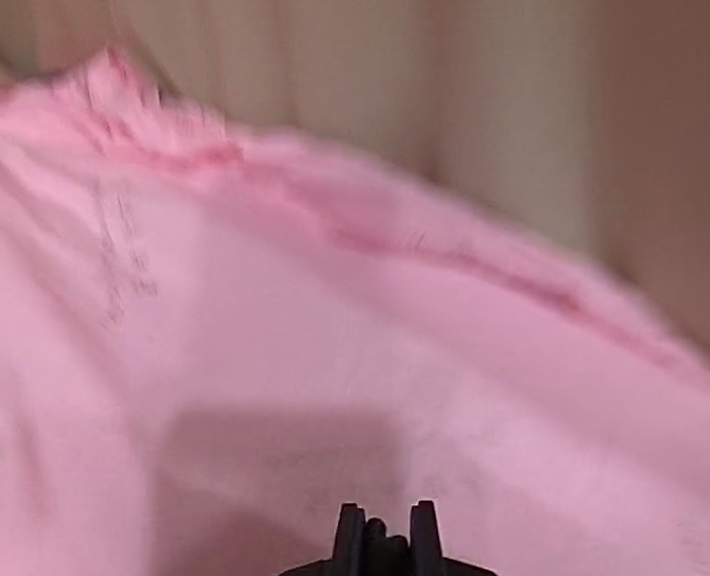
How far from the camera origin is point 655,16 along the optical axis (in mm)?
161

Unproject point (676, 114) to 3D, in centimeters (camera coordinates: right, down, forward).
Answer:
(11.1, -6.5, 18.3)

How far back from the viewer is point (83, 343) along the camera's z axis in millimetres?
235

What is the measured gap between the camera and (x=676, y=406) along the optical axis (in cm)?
24.8

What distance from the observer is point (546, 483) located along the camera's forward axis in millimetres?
223

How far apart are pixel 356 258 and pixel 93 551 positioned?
0.602 ft

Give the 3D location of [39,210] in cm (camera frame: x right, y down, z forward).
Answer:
(-16.9, -4.6, 28.9)

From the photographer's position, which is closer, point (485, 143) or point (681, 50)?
point (681, 50)

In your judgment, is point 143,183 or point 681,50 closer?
point 681,50

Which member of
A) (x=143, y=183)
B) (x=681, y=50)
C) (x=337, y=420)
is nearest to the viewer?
(x=681, y=50)

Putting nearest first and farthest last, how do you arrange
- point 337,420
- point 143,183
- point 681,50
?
point 681,50, point 337,420, point 143,183

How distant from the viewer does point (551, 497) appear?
218mm

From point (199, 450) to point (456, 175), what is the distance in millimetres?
167

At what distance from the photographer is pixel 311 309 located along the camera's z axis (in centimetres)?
26.9

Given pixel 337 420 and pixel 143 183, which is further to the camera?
pixel 143 183

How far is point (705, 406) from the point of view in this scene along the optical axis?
0.246 metres

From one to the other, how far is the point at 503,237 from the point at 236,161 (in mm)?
148

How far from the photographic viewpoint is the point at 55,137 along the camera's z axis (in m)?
0.335

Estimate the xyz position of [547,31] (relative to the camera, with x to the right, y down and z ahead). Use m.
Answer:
(0.067, -0.095, 0.194)

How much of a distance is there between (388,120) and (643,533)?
215 mm

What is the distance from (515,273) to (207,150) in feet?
0.581

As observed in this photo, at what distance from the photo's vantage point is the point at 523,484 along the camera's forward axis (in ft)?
0.725

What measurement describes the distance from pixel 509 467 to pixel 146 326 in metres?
0.164
